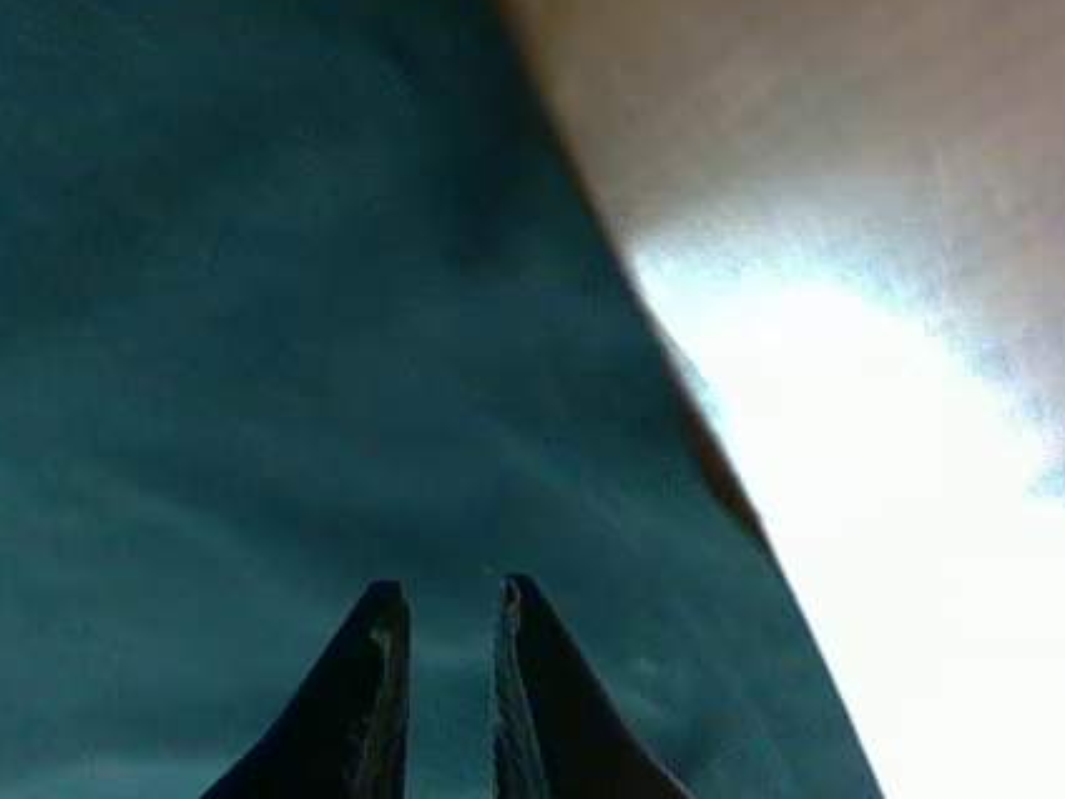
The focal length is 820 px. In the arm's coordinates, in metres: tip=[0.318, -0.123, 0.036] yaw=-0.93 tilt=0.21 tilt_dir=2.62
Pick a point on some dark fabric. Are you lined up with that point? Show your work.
Dark fabric: at (154, 345)
Where the gripper would land: (507, 419)
Offset right in the image ≈ -0.063 m
Offset up in the image ≈ 0.006 m
Image right, in the arm's axes = (cos(yaw), sin(yaw)) = (cos(-0.93), sin(-0.93)) = (0.598, -0.802)
Image up, in the arm's axes = (-sin(yaw), cos(yaw)) = (0.802, 0.598)
Move = offset right * image right + offset up * image up = -0.063 * (0.598, -0.802) + 0.006 * (0.802, 0.598) = (-0.033, 0.054) m
New position = tip + move = (0.318, -0.123) + (-0.033, 0.054) = (0.285, -0.069) m
Distance to move = sqrt((-0.033)^2 + 0.054^2) = 0.063 m
Lined up (within 0.02 m)? 0.063 >= 0.02, so no
